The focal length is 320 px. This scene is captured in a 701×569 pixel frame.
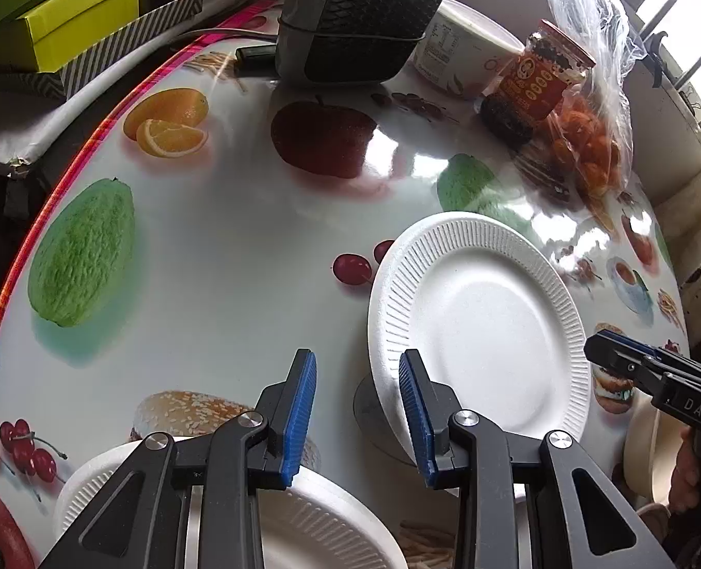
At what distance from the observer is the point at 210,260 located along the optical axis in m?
0.150

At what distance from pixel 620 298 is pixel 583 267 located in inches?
2.88

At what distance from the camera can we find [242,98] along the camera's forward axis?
200 mm

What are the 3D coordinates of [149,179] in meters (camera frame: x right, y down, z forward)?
(-0.121, -0.063, 0.156)

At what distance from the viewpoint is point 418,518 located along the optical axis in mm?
127

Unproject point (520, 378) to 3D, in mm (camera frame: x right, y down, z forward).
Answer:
(105, 59, 171)

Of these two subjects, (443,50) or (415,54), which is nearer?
(443,50)

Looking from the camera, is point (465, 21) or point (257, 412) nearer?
point (257, 412)

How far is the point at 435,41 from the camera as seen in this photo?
9.42 inches

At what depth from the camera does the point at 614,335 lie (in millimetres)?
173

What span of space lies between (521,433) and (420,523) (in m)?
0.076

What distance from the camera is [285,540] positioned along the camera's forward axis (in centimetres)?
10.1

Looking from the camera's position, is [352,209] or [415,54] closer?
[352,209]

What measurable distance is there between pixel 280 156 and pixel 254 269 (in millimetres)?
80

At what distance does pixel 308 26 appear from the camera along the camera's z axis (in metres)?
0.154

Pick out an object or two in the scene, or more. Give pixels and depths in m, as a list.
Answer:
- white tub (460, 56): 0.237 m
- small grey heater (362, 10): 0.151 m
- tabletop (211, 252): 0.152 m
- jar (532, 82): 0.210 m
- large white plate (481, 329): 0.176 m

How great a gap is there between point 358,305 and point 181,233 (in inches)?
4.00

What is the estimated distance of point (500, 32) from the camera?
0.750 feet
